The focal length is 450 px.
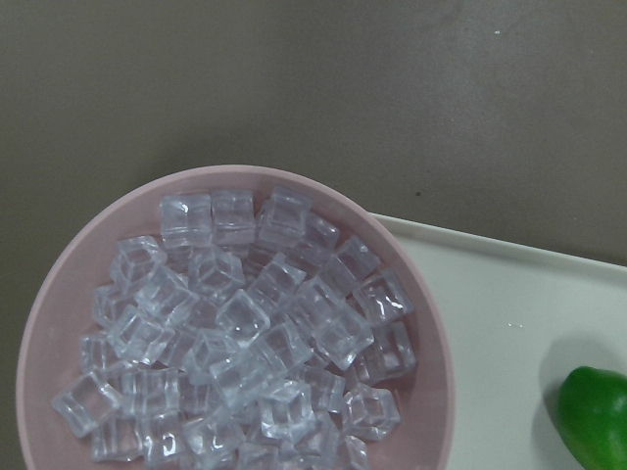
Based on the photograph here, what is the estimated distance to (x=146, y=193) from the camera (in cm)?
21.6

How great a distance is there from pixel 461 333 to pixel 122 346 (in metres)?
0.20

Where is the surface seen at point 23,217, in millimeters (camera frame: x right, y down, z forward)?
(-212, -11, 329)

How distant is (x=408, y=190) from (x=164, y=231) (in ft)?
0.53

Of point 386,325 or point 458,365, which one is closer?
point 386,325

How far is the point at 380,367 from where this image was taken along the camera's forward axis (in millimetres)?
242

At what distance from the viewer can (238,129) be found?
0.32 metres

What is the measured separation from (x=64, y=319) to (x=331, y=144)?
0.632 feet

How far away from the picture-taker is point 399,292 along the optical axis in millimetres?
229

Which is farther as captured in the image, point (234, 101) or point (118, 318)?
point (234, 101)

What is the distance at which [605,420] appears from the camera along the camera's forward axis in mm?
230

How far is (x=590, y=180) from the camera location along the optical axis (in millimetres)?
292

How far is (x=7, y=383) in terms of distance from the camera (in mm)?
317

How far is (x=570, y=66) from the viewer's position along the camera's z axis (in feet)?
0.99

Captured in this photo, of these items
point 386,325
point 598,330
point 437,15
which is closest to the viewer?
point 386,325

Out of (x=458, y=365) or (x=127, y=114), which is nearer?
(x=458, y=365)

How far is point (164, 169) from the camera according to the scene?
0.32m

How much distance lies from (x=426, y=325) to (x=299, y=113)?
177 millimetres

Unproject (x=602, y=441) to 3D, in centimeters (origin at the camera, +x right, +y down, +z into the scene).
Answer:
(14.7, 10.6, 23.0)

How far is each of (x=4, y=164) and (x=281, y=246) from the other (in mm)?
240

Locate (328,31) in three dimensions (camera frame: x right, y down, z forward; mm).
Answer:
(10, -143, 321)

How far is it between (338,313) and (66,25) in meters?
0.30

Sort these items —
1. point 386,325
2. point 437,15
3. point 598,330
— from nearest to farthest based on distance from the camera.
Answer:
point 386,325
point 598,330
point 437,15
